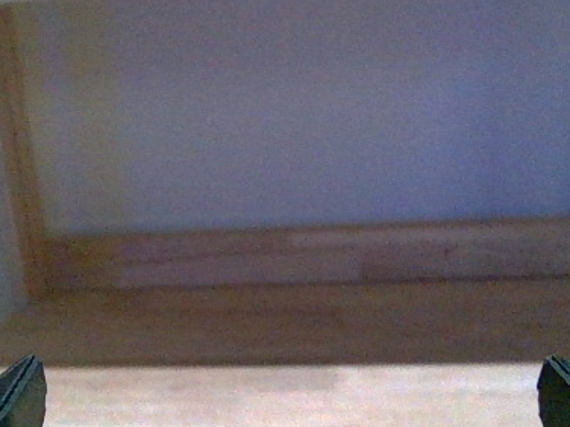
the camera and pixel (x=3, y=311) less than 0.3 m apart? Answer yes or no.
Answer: no
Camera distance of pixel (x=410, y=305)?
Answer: 52.3 cm
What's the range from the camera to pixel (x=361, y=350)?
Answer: 44.8 cm
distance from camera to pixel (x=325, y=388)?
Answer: 39.6 cm
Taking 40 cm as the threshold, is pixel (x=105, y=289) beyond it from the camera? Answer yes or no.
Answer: yes
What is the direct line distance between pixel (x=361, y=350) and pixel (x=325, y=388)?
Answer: 6.1 cm
